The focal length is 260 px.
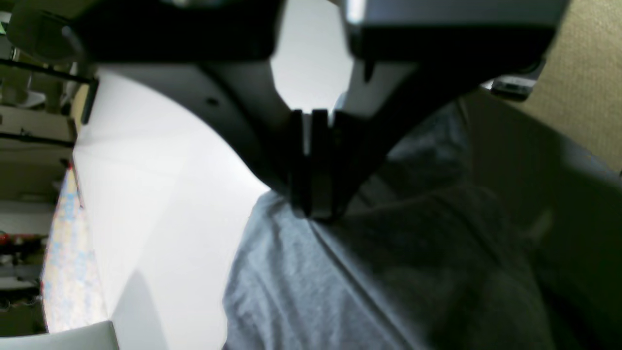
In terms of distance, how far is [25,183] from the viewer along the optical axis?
10.655 feet

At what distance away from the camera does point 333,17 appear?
28.7 cm

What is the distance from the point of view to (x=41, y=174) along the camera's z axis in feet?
10.87

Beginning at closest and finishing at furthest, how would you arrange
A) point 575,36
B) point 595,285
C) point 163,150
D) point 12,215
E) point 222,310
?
point 595,285
point 222,310
point 163,150
point 575,36
point 12,215

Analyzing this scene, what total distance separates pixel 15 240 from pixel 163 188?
433.2 cm

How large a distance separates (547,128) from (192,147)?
461 millimetres

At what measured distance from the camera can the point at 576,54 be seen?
72.1 centimetres

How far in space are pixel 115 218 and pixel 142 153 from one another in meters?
0.20

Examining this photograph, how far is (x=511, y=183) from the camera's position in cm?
18.1

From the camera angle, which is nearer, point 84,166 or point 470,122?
point 470,122

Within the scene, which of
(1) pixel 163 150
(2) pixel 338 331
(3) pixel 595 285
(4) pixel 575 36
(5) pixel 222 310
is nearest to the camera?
(3) pixel 595 285

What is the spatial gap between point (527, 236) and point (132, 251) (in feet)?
2.25

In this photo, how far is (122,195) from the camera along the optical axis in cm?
63.8

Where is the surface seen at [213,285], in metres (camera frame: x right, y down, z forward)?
(-0.149, 0.166, 0.394)

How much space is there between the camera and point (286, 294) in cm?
30.3

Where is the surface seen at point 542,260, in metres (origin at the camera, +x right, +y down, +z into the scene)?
(0.147, 0.054, 0.167)

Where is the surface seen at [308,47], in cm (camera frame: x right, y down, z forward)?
(-0.4, -14.9, 30.4)

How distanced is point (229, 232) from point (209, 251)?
6.0 centimetres

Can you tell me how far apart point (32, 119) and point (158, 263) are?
4236 millimetres

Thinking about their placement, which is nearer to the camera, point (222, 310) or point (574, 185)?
point (574, 185)

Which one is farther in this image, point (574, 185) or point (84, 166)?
point (84, 166)

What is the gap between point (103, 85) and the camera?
773mm

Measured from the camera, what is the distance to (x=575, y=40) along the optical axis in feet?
2.37
